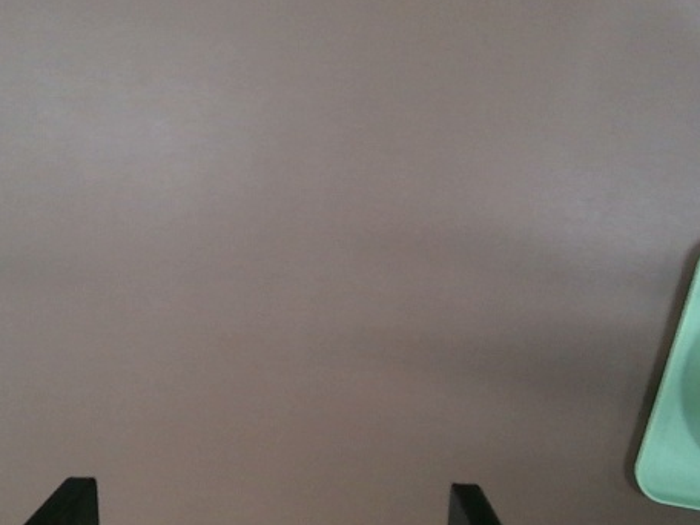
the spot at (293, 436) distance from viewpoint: 22.3 inches.
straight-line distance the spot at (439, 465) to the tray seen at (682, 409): 9.2 inches.
